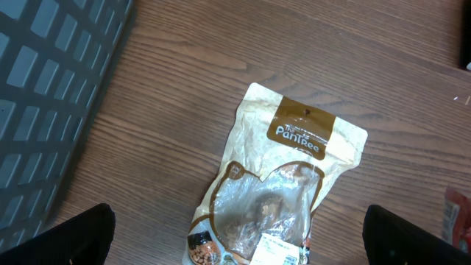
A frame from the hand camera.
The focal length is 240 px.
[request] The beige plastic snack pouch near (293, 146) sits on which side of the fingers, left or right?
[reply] Right.
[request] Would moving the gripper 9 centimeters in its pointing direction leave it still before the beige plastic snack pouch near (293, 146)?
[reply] Yes.
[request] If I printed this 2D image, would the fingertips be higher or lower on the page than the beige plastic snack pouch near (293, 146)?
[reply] Lower.
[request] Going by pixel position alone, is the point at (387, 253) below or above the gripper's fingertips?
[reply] Below.
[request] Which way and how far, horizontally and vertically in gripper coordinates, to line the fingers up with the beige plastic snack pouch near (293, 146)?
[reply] Right by 6.4 centimeters and down by 5.8 centimeters.
